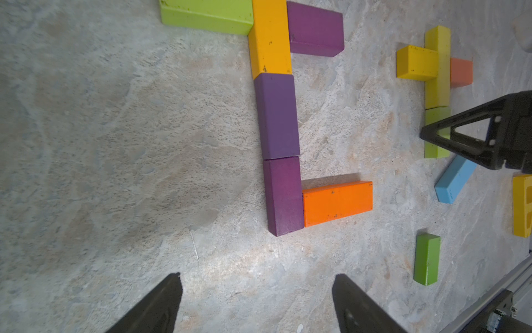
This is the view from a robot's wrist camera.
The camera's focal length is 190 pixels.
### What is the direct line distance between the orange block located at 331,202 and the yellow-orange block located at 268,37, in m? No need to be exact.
0.13 meters

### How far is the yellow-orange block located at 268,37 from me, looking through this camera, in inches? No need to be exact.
5 inches

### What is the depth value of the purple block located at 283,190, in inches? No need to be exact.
6 inches

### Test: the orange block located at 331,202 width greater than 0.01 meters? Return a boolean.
True

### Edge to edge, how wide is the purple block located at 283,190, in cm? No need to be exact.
3 centimeters

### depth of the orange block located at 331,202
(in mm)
168 millimeters

